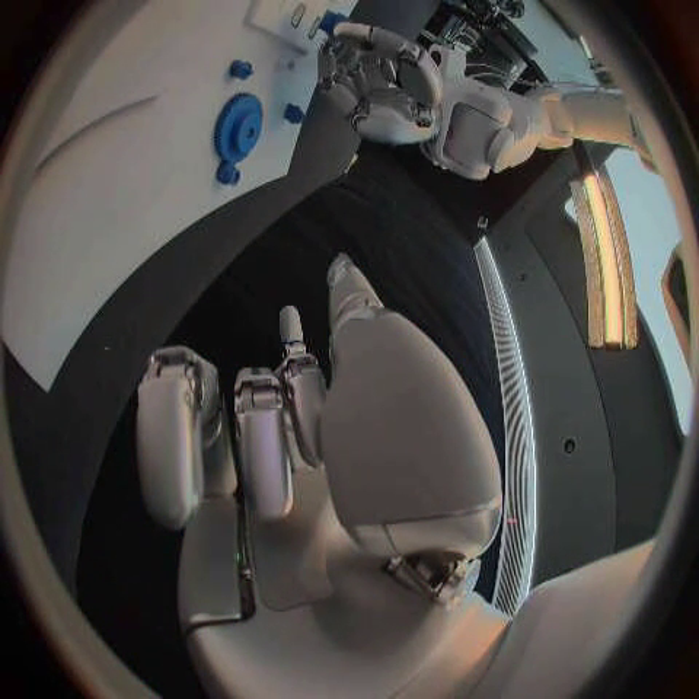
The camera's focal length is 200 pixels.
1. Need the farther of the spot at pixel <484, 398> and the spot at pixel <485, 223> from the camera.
spot at pixel <485, 223>
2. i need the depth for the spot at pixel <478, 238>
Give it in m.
2.12
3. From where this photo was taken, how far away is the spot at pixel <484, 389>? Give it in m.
1.15
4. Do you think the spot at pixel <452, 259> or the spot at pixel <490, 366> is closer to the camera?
spot at pixel <490, 366>
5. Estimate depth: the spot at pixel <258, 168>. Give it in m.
0.21
